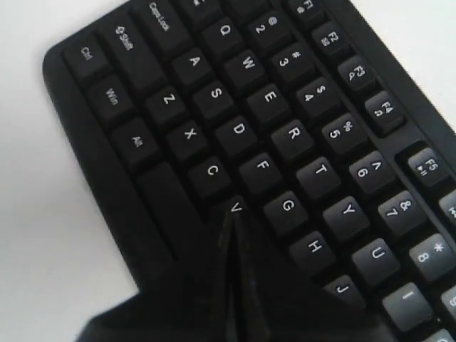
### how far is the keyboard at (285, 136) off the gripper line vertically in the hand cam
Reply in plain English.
In tool coordinates, the vertical delta from the gripper's pointing axis to the keyboard is 3.1cm up.

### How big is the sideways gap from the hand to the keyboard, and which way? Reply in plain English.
Laterally, the keyboard lies away from the gripper tips by 2.3cm right.

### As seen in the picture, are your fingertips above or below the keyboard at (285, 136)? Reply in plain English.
The fingertips appear below the keyboard at (285, 136) in the picture.

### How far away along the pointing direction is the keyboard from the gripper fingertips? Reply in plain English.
Along the gripper's pointing direction, the keyboard lies ahead of the fingertips by 3.8cm.

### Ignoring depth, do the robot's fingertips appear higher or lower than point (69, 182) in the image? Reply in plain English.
The robot's fingertips are lower in the image.

